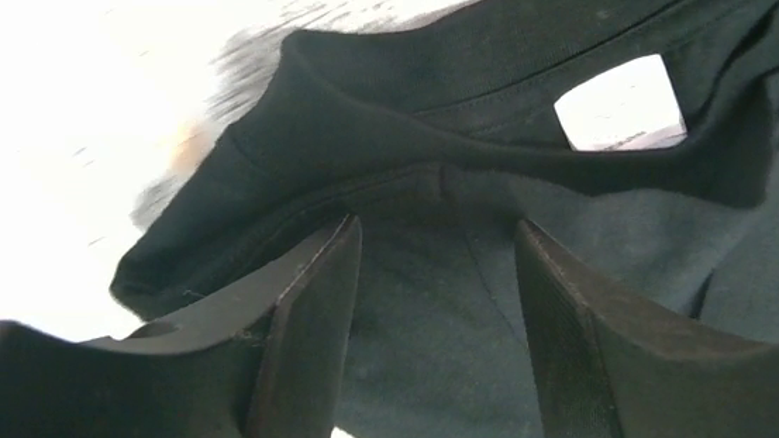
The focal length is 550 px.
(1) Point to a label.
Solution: (620, 102)
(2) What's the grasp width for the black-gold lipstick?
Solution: I can't see the black-gold lipstick here.
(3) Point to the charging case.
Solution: I can't spot any charging case.
